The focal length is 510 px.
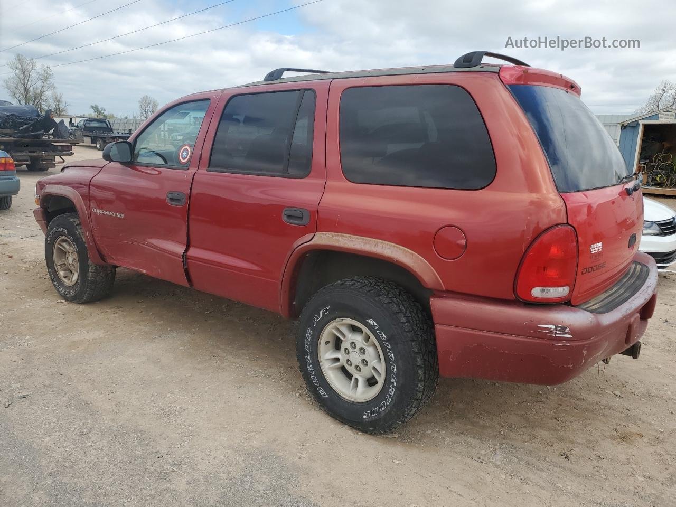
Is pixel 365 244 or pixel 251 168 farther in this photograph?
pixel 251 168

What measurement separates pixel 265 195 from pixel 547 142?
1613 mm

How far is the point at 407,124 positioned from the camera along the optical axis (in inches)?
105

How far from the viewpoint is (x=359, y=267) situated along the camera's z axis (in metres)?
3.00

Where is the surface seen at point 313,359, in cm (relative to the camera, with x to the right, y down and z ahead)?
(-14, 62, 298)

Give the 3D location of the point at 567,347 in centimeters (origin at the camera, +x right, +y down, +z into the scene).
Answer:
(100, 41, 222)

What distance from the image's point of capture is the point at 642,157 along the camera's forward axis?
1678 centimetres

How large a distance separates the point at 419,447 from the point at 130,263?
2713mm

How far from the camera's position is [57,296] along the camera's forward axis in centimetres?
498

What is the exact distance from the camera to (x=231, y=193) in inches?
130

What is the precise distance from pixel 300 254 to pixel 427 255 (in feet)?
2.62

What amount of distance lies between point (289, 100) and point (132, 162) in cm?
161

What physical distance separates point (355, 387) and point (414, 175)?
4.04 ft

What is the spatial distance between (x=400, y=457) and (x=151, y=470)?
1.24 meters

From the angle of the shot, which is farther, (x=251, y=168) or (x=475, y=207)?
(x=251, y=168)

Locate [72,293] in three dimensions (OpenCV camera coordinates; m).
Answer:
(-2.45, 0.37, 4.72)

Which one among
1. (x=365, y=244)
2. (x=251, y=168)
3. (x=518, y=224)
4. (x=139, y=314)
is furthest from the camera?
(x=139, y=314)

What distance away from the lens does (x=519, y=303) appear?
231 centimetres

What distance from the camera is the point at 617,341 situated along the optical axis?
255 centimetres

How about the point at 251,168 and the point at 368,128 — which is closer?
the point at 368,128

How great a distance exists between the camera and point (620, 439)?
287 centimetres

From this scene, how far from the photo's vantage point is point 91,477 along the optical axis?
2396 mm

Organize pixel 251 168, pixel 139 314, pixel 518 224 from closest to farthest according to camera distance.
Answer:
1. pixel 518 224
2. pixel 251 168
3. pixel 139 314
